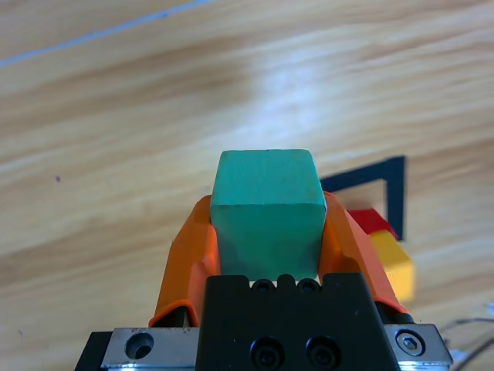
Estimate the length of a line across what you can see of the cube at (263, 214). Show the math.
Physical size ≈ 4.1 cm
Edge pixels: (211, 214), (325, 214)
Apparent size = 325 - 211 = 114 px
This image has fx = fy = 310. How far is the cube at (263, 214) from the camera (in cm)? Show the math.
Distance = focal length · physical size / apparent size = 310 · 4.1 / 114 = 11.1 cm
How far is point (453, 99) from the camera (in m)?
0.246
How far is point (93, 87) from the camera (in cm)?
21.7
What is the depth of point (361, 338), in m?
0.064
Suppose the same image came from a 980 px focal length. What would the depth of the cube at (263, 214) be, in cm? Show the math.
Distance = focal length · physical size / apparent size = 980 · 4.1 / 114 = 35.2 cm
